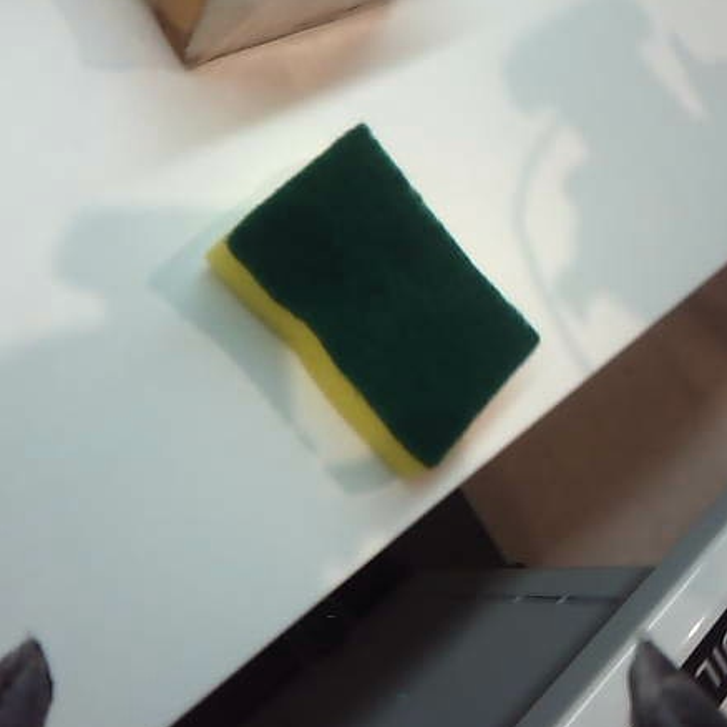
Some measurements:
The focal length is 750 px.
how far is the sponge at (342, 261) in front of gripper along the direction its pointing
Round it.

17cm

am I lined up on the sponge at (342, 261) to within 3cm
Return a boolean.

true

